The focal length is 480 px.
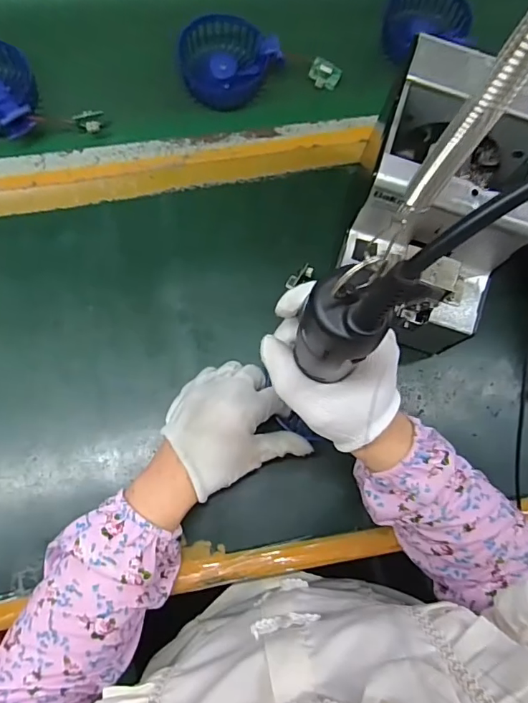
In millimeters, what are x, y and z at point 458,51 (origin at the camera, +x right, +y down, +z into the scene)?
(135, -206, 366)

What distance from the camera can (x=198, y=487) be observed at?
371 mm

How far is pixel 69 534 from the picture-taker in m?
0.374

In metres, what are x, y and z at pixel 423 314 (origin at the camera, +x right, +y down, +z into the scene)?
(0.128, -0.027, 0.398)

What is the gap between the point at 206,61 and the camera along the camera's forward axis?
518 mm

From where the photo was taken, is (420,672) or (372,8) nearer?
(420,672)

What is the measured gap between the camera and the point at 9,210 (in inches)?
18.71

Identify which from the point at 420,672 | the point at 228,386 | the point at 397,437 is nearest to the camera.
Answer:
the point at 420,672

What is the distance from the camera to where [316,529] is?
1.392 feet

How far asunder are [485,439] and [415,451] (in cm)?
15.5

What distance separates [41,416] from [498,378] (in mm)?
432

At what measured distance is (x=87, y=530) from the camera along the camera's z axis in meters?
0.365

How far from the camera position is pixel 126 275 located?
0.473m

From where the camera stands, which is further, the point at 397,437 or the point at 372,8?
the point at 372,8

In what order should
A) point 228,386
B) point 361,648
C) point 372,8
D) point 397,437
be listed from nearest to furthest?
point 361,648 < point 397,437 < point 228,386 < point 372,8

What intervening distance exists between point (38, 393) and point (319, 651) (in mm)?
325

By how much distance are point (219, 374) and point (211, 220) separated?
0.557ft

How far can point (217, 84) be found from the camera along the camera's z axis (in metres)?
0.517

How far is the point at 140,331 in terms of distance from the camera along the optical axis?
46.0 cm

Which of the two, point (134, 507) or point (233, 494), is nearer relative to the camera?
point (134, 507)

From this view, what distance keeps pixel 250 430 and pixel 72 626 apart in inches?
7.82

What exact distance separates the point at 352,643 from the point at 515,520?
160mm

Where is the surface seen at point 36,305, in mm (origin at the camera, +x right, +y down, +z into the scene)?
(-216, -41, 463)
